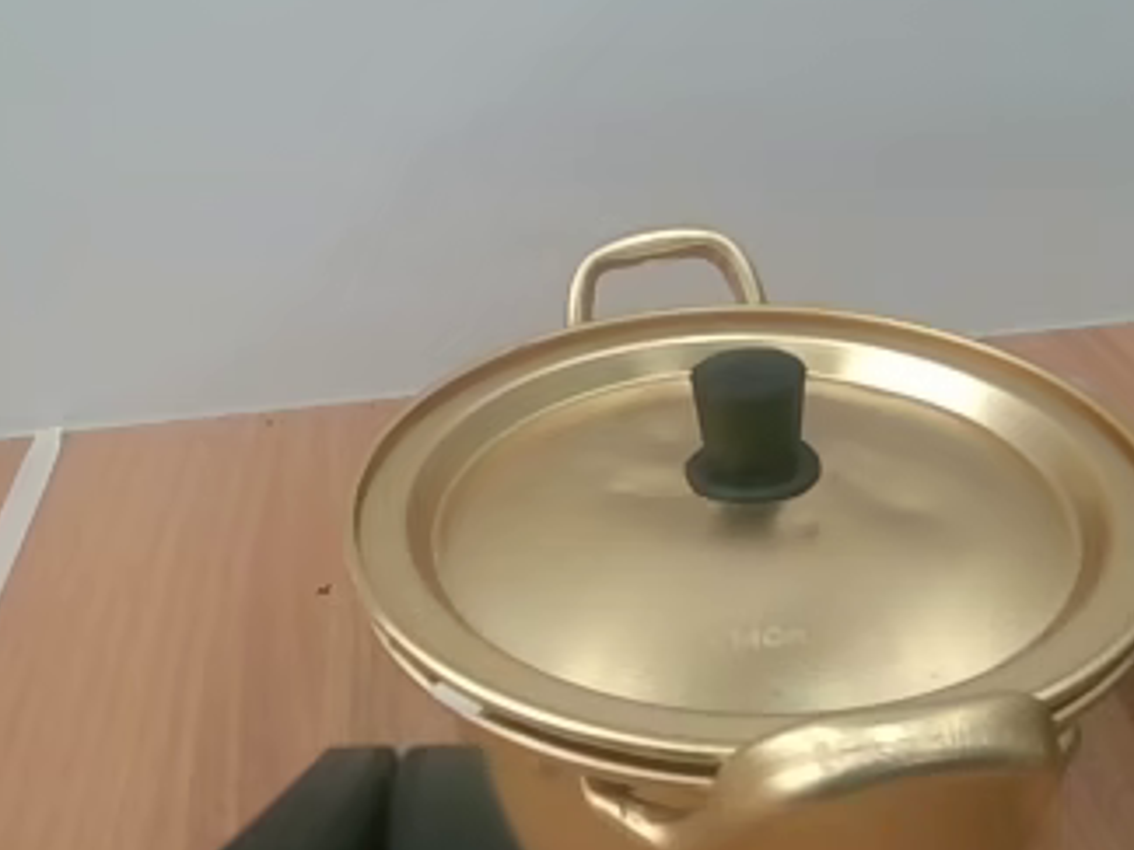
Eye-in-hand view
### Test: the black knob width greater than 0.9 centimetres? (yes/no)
Yes

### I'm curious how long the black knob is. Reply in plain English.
The actual length of the black knob is close to 3.2 centimetres.

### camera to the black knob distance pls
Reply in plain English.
The black knob lies at roughly 27.1 centimetres from the camera.

